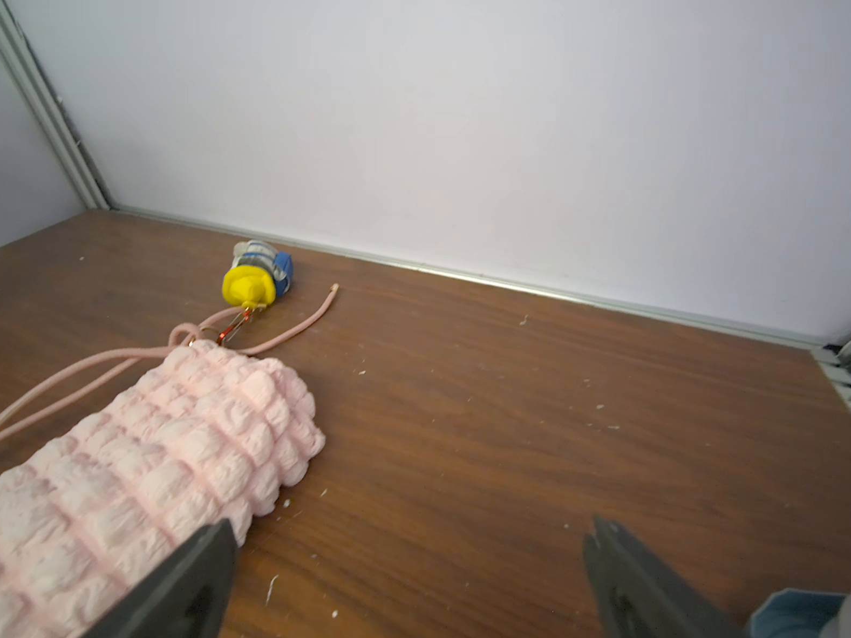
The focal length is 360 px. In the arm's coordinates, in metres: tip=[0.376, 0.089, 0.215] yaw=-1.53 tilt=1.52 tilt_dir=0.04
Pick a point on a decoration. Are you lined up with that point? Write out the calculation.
Decoration: pixel (258, 278)
Where the gripper would land, going straight down: below the image
Error right in the image ~ -0.179 m
Error up in the image ~ 0.358 m
Image right, in the arm's axes = (cos(yaw), sin(yaw)) = (cos(-1.53), sin(-1.53)) = (0.041, -0.999)
Image up, in the arm's axes = (-sin(yaw), cos(yaw)) = (0.999, 0.041)
Move = error right * image right + error up * image up = -0.179 * (0.041, -0.999) + 0.358 * (0.999, 0.041) = (0.350, 0.193) m
Goal = tip + move = (0.376, 0.089) + (0.350, 0.193) = (0.726, 0.282) m
Length of the move = sqrt(0.350**2 + 0.193**2) = 0.400 m
Lined up (within 0.02 m)? 0.400 >= 0.02, so no
